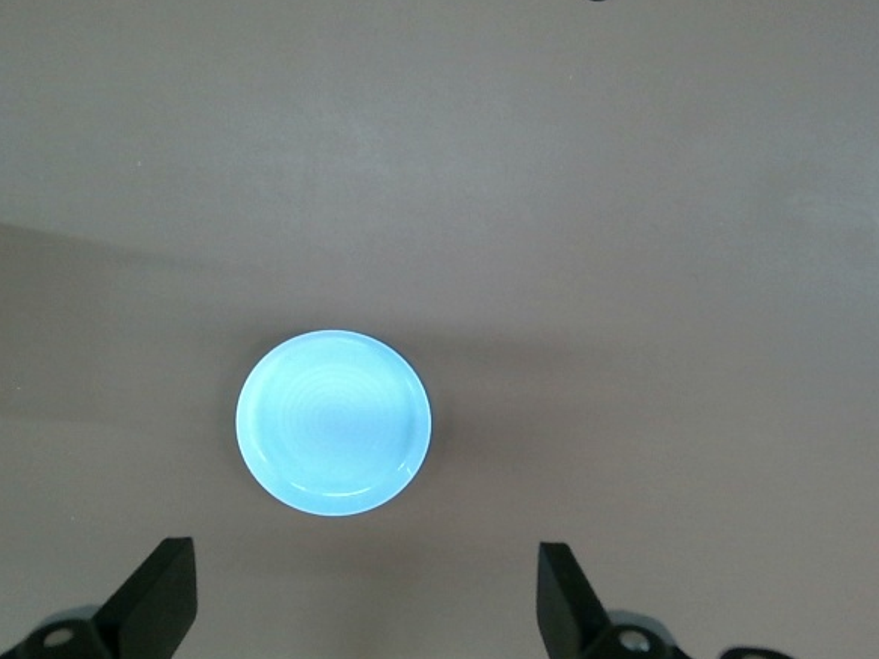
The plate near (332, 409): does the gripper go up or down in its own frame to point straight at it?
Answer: down
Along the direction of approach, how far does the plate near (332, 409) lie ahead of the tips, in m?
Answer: 0.404
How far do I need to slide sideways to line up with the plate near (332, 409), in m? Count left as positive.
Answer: +0.062
